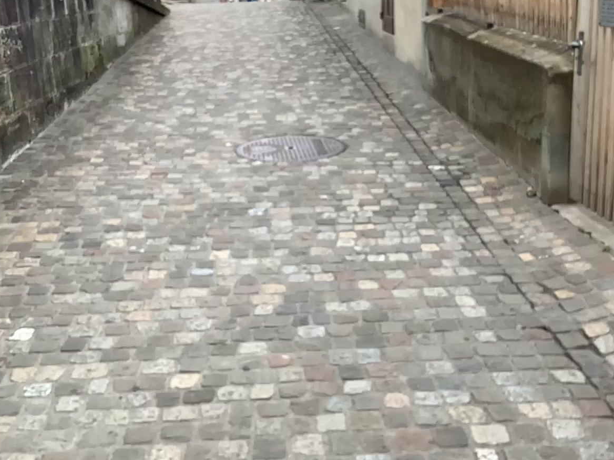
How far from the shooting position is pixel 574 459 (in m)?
2.31

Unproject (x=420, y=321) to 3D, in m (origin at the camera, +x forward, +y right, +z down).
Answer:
(3.14, 0.42, 0.34)

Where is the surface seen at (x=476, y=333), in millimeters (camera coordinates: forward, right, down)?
(3041, 607, 372)

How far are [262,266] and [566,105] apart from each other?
168 cm

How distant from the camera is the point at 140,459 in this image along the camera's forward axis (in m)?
2.34

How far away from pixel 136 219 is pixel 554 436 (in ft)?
8.18

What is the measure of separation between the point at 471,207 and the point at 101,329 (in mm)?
2109

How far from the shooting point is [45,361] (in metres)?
2.87

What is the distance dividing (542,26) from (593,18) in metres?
0.66

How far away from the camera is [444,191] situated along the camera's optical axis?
183 inches

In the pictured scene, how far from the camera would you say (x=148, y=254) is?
3.80 metres

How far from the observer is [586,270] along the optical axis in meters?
3.50

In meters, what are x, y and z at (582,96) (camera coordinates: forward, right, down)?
(3.97, 1.31, -0.63)

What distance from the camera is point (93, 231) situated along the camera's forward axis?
161 inches

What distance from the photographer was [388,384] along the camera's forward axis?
2.70m

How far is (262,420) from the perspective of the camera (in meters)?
2.52
